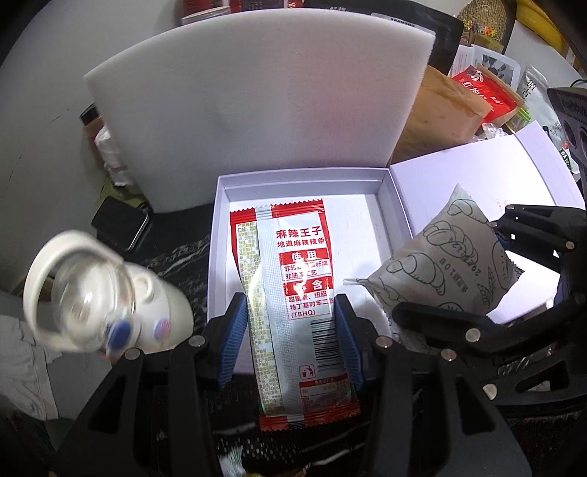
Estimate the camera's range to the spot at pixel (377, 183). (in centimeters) Roughly 32.6 centimeters.
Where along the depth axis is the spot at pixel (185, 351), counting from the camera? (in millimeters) Roughly 68 millimeters.
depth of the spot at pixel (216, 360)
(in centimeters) Roughly 7.0 centimeters.
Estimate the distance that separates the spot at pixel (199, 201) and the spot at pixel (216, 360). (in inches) Roughly 12.6 inches.
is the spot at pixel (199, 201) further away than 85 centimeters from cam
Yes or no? No.
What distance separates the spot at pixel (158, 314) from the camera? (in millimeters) Roughly 182 millimeters.
